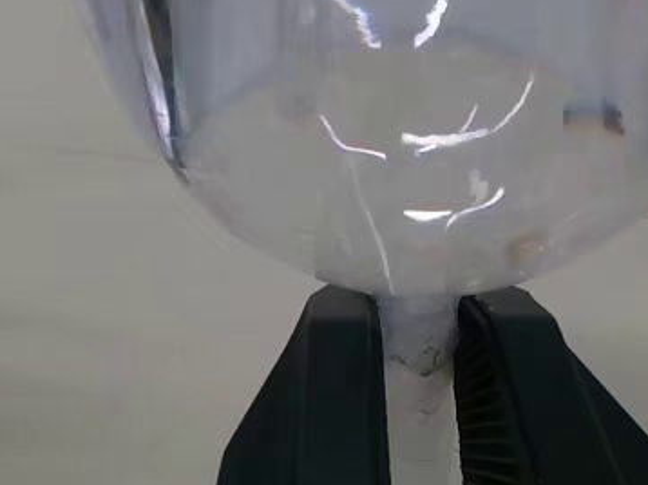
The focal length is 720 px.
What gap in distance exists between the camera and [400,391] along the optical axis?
0.086 m

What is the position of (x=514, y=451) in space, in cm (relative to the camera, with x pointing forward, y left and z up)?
(6.5, -1.7, -1.9)

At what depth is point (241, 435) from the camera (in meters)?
0.067

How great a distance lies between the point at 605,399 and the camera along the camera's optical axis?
0.225 feet

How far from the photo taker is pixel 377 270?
0.269 feet

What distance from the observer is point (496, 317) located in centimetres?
7.7

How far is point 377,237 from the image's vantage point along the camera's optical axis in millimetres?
83

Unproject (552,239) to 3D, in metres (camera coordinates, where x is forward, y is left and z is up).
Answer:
(0.085, -0.027, 0.000)

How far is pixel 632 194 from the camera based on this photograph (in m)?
0.091

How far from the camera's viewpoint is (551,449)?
6.3cm

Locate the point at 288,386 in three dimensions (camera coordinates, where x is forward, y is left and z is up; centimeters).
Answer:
(7.0, 0.3, -1.4)

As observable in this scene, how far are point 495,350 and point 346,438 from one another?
19 mm

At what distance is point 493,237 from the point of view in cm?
8.3

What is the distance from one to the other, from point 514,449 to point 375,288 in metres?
0.024
